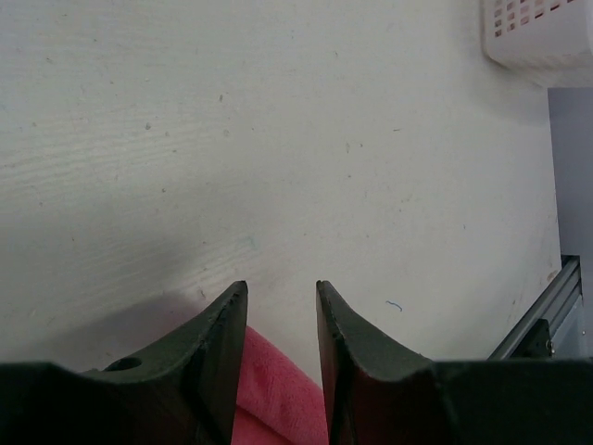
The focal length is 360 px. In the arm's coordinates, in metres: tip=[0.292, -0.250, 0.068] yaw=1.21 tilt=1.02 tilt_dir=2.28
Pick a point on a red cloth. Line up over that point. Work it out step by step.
Red cloth: at (266, 388)
Where the gripper would land: (217, 271)
Gap right in the image: about 0.005 m
Gap up in the image: about -0.051 m
Image right, in the arm's axes = (cos(yaw), sin(yaw)) = (cos(1.21), sin(1.21)) = (0.353, 0.936)
Image up, in the arm's axes = (-sin(yaw), cos(yaw)) = (-0.936, 0.353)
Move = gap right * image right + gap up * image up = 0.005 * (0.353, 0.936) + (-0.051) * (-0.936, 0.353) = (0.050, -0.013) m
New position = tip + move = (0.292, -0.250) + (0.050, -0.013) = (0.342, -0.263) m
Distance to move = sqrt(0.050^2 + (-0.013)^2) = 0.052 m
Lined up already (within 0.02 m)? 0.052 >= 0.02, so no
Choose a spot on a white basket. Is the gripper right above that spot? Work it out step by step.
White basket: at (538, 37)
Where the gripper would land: (217, 271)
Gap right in the image: about 0.302 m
Gap up in the image: about 0.205 m
Image right, in the arm's axes = (cos(yaw), sin(yaw)) = (cos(1.21), sin(1.21)) = (0.353, 0.936)
Image up, in the arm's axes = (-sin(yaw), cos(yaw)) = (-0.936, 0.353)
Move = gap right * image right + gap up * image up = 0.302 * (0.353, 0.936) + 0.205 * (-0.936, 0.353) = (-0.085, 0.355) m
New position = tip + move = (0.292, -0.250) + (-0.085, 0.355) = (0.207, 0.105) m
Distance to move = sqrt((-0.085)^2 + 0.355^2) = 0.365 m
Lined up (within 0.02 m)? 0.365 >= 0.02, so no
